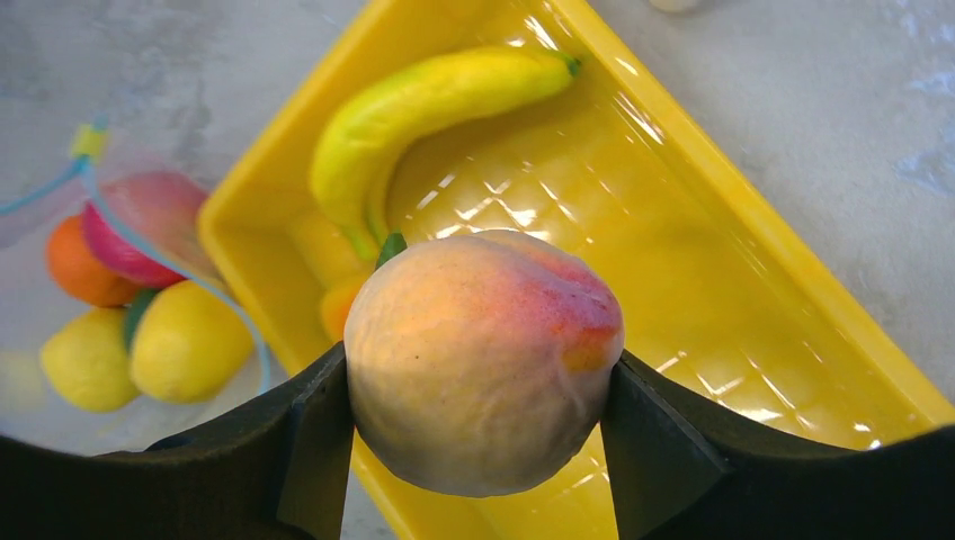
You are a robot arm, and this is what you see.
Operator: teleop here, will the peach-coloured fruit at column 485, row 323 fit between the pads at 3 cm open?
Robot: No.
Operator: Estimate how far from the lens the red apple is. (in cm) Tell me briefly.
Robot: The red apple sits 29.1 cm from the camera.
Operator: depth from camera for the peach-coloured fruit at column 485, row 323
(in cm) Tell me briefly.
Robot: Along the camera's viewing axis, the peach-coloured fruit at column 485, row 323 is 10.6 cm out.
Operator: What depth would a depth sensor at the camera report for the banana (cm)? Tell me briefly.
Robot: In this image, the depth of the banana is roughly 22.7 cm.
